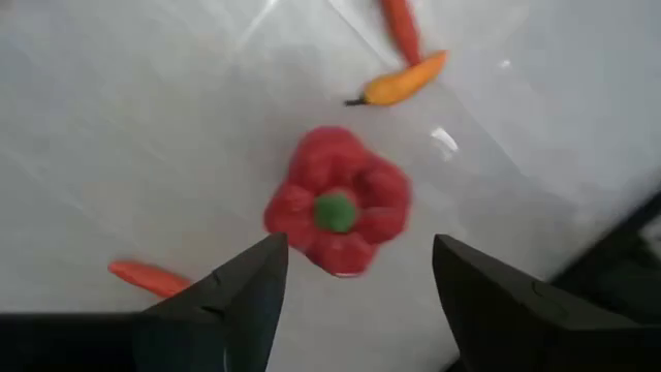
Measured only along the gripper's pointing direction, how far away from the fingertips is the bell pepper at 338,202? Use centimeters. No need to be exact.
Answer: ~4 cm
